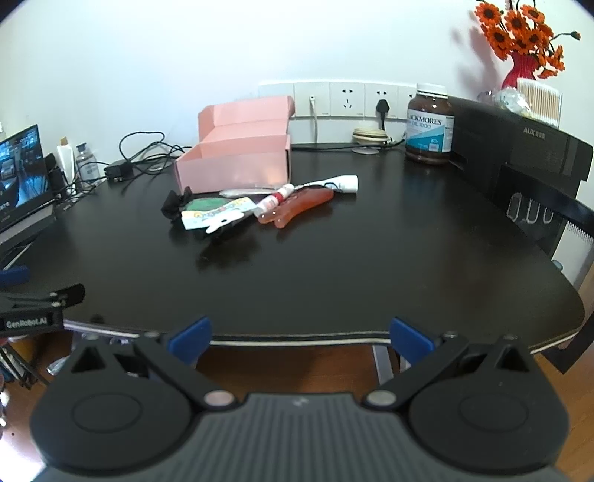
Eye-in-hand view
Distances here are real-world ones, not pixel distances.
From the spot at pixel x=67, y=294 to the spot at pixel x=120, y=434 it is 8.3 inches.
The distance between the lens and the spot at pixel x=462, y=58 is 19.4 inches.
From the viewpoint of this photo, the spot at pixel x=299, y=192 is 13.8 inches away.
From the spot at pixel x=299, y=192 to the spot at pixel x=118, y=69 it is 27.2 inches.
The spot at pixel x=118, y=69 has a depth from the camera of 20.4 inches.
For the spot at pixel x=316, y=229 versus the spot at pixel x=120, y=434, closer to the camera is the spot at pixel x=120, y=434.
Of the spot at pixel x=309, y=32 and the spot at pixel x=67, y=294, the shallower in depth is the spot at pixel x=67, y=294.
